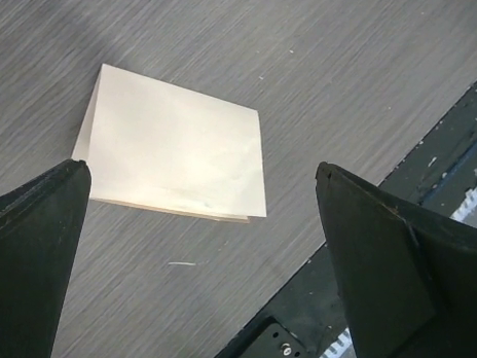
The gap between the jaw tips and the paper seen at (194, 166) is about 14 cm.
